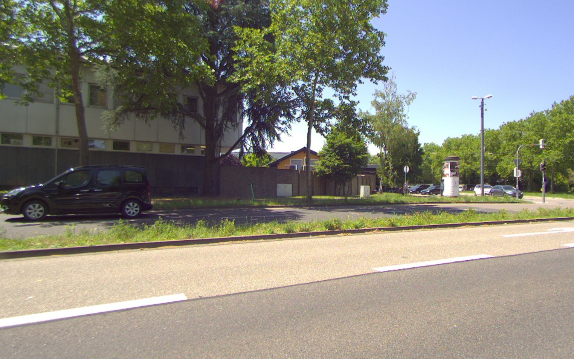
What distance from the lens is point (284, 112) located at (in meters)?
20.4

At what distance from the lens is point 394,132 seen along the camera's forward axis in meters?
40.9

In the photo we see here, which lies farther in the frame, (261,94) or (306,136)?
(306,136)

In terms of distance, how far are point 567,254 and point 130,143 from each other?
2515 cm

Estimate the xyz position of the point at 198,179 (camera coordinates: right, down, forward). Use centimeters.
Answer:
(-668, -2, 2818)

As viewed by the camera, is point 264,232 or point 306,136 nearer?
point 264,232

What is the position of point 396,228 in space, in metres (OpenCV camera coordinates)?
(3.23, 1.38, 10.87)

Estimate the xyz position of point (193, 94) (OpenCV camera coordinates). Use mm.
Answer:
(-6909, -6039, 27508)

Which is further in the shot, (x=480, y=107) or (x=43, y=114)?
(x=480, y=107)

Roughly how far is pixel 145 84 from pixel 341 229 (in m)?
10.8

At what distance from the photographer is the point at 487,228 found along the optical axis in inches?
433

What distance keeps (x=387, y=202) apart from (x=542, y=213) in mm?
8070

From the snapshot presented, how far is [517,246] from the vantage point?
8.10 meters

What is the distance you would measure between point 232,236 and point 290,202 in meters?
10.7

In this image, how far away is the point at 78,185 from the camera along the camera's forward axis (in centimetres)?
1212

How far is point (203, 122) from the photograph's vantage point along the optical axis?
83.0ft

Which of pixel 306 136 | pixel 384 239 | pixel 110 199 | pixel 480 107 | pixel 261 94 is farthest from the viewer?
pixel 480 107

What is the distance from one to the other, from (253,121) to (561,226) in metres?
18.2

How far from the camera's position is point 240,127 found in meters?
29.2

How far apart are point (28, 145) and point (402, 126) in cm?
3409

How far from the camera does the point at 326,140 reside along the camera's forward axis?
35.4 metres

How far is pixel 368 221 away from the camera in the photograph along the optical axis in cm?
1119

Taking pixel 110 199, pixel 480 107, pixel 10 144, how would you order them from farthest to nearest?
1. pixel 480 107
2. pixel 10 144
3. pixel 110 199
